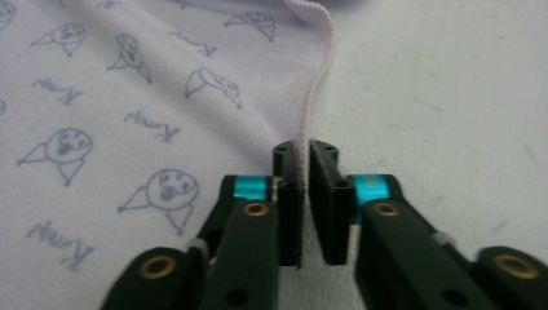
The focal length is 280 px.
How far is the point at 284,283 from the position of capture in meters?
0.10

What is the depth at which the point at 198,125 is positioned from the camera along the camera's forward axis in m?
0.13

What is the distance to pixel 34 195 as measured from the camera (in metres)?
0.11

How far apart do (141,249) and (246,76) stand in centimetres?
9.4

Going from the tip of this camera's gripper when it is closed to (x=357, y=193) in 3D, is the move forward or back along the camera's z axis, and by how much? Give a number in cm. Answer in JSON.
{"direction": "back", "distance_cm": 3.6}

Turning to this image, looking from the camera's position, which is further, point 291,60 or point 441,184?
point 291,60

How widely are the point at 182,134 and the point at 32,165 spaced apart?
65mm

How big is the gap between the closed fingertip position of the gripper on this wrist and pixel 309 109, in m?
0.04

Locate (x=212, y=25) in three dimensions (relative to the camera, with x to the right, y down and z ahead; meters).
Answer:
(-0.036, -0.077, 0.167)

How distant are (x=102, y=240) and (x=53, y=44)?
0.13m

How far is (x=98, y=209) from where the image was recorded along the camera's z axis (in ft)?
0.36

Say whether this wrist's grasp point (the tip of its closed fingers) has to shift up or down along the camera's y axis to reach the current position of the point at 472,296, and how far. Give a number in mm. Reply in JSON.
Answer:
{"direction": "down", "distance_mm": 17}

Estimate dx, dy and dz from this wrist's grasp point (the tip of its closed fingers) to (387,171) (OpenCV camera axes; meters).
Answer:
(0.039, 0.000, 0.007)

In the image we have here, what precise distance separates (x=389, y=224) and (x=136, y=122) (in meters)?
0.12

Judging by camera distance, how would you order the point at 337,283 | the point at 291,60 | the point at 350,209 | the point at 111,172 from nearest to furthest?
1. the point at 350,209
2. the point at 337,283
3. the point at 111,172
4. the point at 291,60

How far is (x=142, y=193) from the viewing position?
0.11 meters

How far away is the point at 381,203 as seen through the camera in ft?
0.23

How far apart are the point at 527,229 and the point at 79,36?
23.9cm

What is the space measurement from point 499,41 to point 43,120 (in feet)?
0.81

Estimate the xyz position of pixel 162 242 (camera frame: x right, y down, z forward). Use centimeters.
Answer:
(-4.1, 3.2, 10.3)

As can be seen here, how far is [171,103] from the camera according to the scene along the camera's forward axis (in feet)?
0.45

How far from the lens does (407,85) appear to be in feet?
0.47

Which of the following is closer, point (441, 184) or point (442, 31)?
point (441, 184)

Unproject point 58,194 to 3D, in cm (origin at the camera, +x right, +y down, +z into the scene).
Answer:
(-8.8, 1.6, 11.4)

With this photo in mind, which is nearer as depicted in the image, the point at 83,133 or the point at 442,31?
the point at 83,133

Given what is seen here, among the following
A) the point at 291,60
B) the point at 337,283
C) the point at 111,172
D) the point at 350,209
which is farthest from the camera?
the point at 291,60

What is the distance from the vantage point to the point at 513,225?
10.7 centimetres
